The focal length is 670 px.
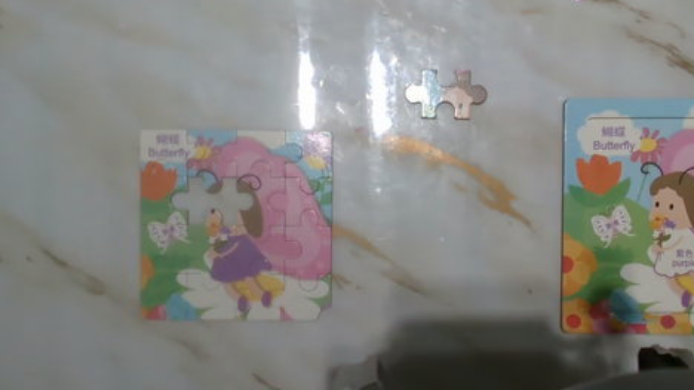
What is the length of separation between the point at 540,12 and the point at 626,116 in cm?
8.5

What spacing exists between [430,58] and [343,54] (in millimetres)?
55

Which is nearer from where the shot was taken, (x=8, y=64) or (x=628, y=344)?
(x=628, y=344)

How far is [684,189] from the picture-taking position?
0.411m

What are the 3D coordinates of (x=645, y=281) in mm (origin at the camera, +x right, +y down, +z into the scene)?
(189, 54, 413)

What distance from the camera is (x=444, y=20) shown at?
424 millimetres

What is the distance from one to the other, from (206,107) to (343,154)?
9.1 cm

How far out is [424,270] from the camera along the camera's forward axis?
0.424 m

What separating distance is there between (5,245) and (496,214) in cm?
31.2

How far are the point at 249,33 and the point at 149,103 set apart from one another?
0.254 feet

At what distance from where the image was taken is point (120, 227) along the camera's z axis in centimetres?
43.7

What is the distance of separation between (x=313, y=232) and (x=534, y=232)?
0.140 m

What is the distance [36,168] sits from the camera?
44.0 centimetres

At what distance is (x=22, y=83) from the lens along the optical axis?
0.441 metres

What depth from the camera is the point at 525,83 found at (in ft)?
1.378

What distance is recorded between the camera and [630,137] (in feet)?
1.357

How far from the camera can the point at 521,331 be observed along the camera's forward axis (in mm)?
419

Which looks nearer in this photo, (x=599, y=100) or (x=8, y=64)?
(x=599, y=100)

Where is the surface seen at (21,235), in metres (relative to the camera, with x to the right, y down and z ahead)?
(-0.205, 0.026, 0.441)

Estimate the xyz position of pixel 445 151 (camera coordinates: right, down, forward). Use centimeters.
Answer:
(6.3, -2.7, 42.4)
